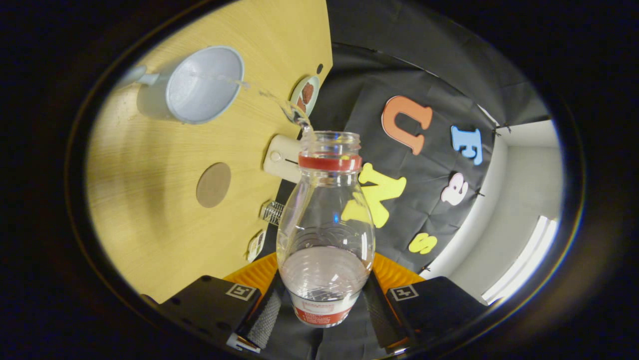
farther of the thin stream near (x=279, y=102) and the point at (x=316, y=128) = the point at (x=316, y=128)
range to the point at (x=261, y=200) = 56.3 centimeters
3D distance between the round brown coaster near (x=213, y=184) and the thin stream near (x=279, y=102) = 29.4 centimeters
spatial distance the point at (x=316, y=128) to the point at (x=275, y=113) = 39.7 centimeters
